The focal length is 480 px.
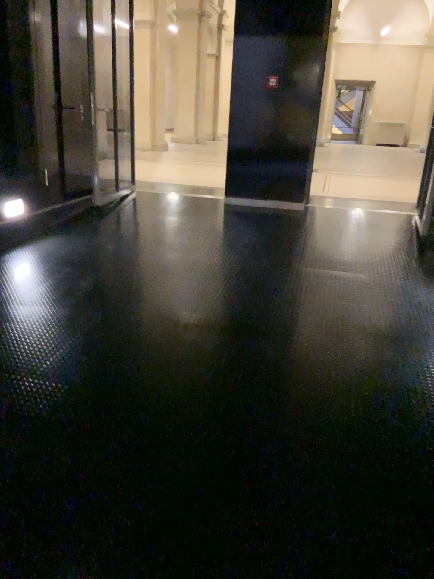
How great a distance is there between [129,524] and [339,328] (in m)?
1.91

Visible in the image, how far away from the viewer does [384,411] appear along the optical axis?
2350 mm

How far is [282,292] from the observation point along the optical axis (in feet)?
12.0

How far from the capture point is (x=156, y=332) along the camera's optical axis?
3023 mm

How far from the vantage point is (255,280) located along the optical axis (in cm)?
384

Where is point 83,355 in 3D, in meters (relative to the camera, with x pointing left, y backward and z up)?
(0.75, -2.73, -0.41)

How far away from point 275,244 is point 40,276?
2187 millimetres

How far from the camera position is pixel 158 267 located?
4059 millimetres

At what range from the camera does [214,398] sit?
2.42 m

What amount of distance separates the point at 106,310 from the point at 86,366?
69 cm

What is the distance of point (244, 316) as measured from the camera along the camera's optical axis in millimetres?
3256

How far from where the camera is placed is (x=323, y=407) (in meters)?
2.37

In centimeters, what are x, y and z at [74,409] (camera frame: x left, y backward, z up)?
(67, -229, -60)

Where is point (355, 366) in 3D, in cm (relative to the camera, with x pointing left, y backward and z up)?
(-79, -273, -47)

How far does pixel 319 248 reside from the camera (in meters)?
4.67
